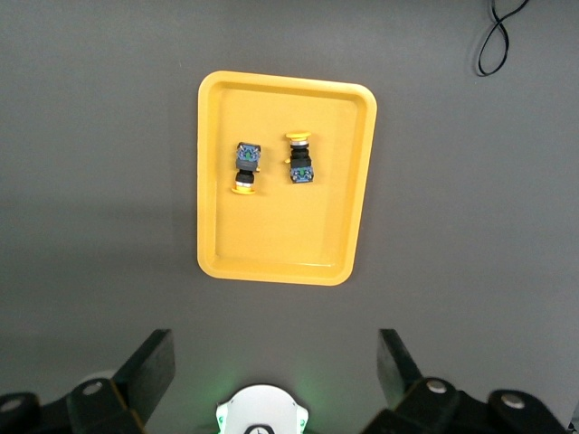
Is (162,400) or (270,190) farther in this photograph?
(162,400)

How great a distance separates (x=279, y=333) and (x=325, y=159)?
0.34 meters

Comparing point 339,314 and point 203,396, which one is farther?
point 203,396

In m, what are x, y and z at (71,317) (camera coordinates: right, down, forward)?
(-0.418, 0.189, 0.656)

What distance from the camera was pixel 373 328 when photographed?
2.218 ft

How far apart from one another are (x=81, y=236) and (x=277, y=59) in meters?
0.45

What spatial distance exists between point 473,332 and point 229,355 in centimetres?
48.3

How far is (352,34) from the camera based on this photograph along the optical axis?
0.52 metres

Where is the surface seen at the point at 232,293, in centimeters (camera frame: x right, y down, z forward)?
(-11.1, 13.9, 64.7)

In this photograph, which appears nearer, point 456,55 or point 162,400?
point 456,55

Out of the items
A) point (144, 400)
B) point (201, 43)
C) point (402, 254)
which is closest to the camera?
point (144, 400)

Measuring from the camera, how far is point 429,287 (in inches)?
25.62

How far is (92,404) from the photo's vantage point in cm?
9.7

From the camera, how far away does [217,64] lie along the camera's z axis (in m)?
0.53

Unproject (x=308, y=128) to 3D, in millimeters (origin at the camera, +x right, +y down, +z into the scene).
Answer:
(27, -142, 556)

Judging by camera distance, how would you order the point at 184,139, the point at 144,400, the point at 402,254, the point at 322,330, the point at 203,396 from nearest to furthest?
the point at 144,400
the point at 184,139
the point at 402,254
the point at 322,330
the point at 203,396

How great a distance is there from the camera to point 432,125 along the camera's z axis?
0.56 metres

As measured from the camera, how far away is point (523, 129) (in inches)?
22.18

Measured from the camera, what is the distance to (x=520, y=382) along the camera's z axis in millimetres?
723

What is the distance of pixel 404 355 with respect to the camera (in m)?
0.12

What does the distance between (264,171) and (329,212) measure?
131 millimetres

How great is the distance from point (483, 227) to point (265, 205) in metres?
0.39

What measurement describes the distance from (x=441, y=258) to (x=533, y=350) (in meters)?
0.30
